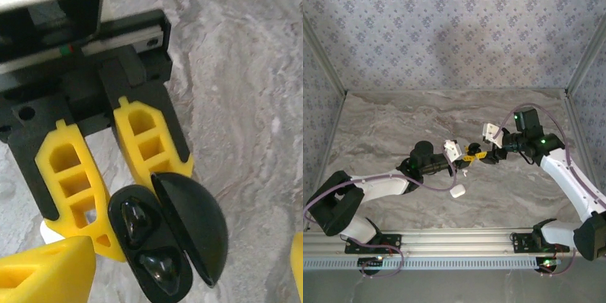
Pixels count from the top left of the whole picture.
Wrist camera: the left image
the black case at (x=147, y=260) distance from fingertips (centimeters) = 2
